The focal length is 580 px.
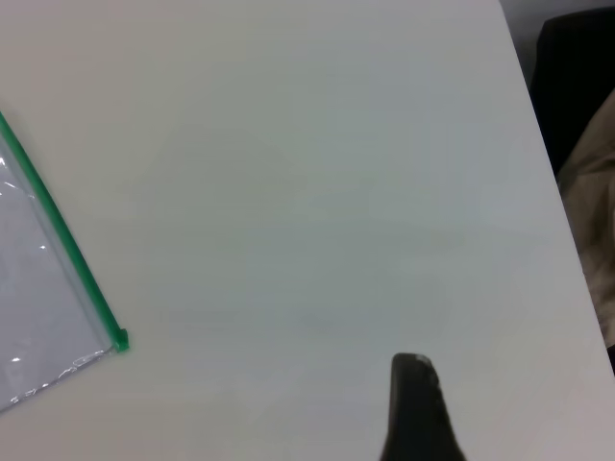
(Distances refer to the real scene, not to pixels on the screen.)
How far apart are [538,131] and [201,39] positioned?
0.381 metres

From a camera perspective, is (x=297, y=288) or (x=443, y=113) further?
(x=443, y=113)

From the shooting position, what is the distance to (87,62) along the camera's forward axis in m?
0.646

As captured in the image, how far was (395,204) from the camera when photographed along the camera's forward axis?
21.89 inches

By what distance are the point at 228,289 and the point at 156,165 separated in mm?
156

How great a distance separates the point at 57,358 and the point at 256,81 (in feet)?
1.132

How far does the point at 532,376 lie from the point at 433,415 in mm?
416

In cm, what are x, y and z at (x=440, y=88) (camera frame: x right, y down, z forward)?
(14.9, -15.9, 63.4)

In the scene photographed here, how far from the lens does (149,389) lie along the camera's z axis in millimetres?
464

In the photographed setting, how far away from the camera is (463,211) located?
552 mm

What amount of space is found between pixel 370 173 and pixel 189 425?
0.286 metres

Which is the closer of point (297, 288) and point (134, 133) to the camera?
point (297, 288)

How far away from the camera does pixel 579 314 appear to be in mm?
500

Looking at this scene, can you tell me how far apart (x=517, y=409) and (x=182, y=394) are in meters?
0.262

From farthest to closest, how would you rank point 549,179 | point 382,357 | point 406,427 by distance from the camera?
point 549,179
point 382,357
point 406,427

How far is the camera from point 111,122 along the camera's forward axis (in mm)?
603

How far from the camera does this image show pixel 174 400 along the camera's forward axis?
1.509ft

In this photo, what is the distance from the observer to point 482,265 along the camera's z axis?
523 mm

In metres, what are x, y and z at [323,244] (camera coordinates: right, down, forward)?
(0.019, 0.008, 0.532)

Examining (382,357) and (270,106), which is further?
(270,106)

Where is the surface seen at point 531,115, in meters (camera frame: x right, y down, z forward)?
(0.240, -0.125, 0.616)

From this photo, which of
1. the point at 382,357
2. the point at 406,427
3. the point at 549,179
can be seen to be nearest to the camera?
the point at 406,427

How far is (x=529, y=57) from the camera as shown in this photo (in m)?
0.982
